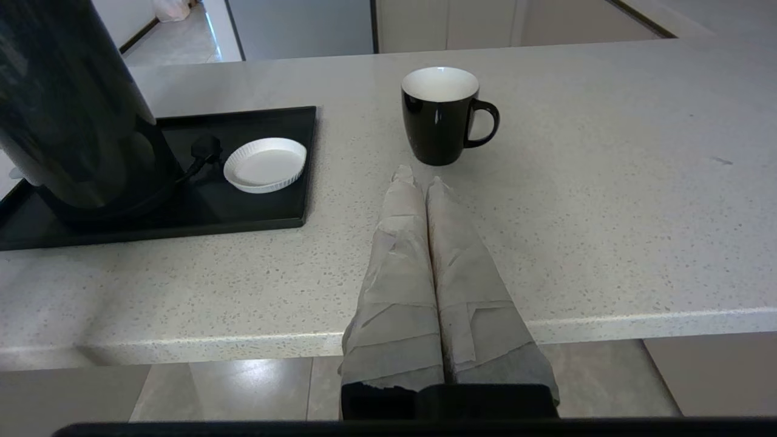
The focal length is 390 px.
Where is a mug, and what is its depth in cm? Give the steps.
Position in the image: (441, 104)
Edge pixels: (406, 132), (478, 90)
Apparent size = √((478 - 406)² + (132 - 90)²) = 83 px
Real size ≈ 9.3 cm
Distance from the camera = focal length × real size / apparent size = 390 × 9.3 / 83 = 43.7 cm
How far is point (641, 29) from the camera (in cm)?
102.6
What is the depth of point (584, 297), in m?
0.35
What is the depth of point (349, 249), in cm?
39.3
